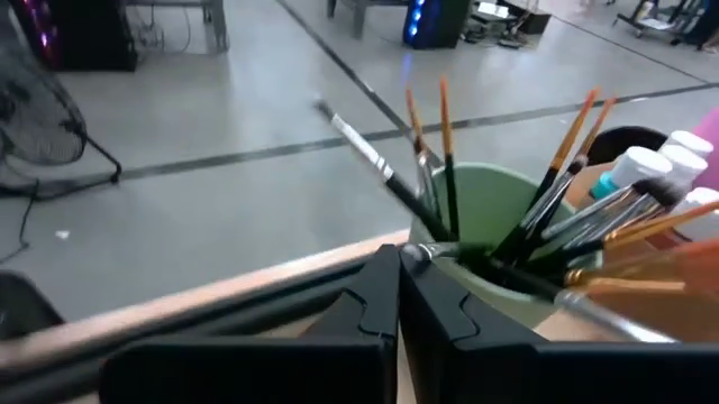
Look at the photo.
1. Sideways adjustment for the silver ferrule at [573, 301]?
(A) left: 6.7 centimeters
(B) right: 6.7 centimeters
B
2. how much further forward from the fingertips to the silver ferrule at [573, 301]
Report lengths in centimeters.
1.6 centimeters
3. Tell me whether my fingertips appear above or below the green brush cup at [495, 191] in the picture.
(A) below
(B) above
A
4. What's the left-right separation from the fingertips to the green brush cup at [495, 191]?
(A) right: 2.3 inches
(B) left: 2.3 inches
A
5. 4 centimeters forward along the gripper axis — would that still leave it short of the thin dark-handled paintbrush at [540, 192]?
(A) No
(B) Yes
B
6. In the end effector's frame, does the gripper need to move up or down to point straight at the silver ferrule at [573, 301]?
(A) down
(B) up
A
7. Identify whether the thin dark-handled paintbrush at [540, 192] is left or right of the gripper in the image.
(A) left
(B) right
B
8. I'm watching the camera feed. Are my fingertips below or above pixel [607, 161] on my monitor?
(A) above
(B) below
B
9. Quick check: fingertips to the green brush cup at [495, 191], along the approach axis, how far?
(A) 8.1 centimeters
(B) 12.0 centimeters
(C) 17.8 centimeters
A
